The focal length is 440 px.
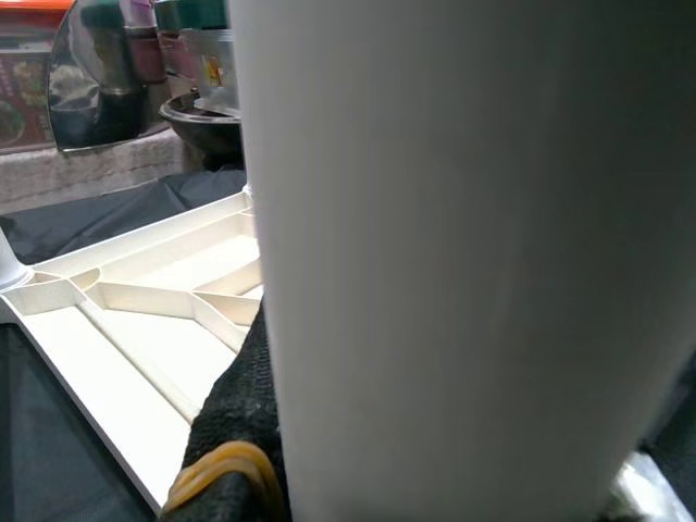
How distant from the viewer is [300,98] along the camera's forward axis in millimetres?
48

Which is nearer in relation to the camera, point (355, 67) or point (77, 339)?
point (355, 67)

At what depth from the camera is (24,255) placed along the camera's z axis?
0.55 meters

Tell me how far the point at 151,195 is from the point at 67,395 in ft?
1.36

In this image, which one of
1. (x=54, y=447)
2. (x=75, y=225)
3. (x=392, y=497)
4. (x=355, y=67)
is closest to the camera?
(x=355, y=67)

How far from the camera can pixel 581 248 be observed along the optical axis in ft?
0.15

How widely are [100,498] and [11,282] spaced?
259mm

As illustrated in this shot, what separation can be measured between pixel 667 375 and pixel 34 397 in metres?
0.44

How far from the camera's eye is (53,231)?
0.60 meters

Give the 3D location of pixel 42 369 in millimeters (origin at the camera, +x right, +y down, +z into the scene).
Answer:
(-272, 100, 390)

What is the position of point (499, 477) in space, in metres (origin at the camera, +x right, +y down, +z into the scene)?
(0.021, 0.031, 0.062)

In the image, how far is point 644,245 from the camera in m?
0.05

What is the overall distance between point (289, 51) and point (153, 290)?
16.55 inches

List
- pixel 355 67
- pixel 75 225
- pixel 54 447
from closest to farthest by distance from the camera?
pixel 355 67 → pixel 54 447 → pixel 75 225

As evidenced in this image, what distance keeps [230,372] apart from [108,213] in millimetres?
669

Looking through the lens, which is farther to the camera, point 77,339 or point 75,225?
point 75,225

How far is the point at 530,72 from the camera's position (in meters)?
0.04

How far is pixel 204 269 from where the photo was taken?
481 millimetres

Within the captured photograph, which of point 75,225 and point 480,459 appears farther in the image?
point 75,225

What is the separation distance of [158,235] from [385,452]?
532mm

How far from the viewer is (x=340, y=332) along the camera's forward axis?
0.186 feet

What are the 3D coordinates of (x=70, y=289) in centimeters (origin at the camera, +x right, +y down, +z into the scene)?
(-27.4, 3.3, 43.2)

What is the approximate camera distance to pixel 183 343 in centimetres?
37.1
